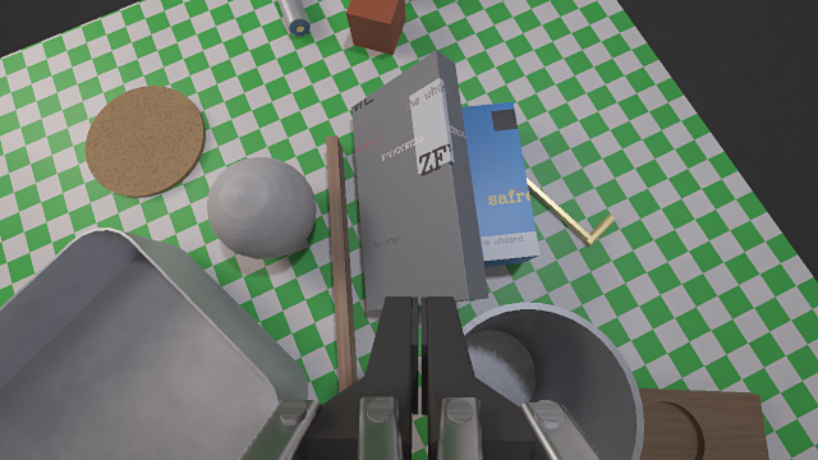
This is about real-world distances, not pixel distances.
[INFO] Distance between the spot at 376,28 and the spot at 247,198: 164 millimeters
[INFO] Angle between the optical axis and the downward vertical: 12°
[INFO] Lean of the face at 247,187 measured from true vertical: 81°
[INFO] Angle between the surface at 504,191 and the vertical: 90°
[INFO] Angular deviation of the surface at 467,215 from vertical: 42°
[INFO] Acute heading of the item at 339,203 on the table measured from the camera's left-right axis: 84°
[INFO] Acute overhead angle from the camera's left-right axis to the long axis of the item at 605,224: 46°
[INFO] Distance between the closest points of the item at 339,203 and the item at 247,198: 9 millimeters
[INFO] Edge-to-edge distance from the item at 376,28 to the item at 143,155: 135 millimeters
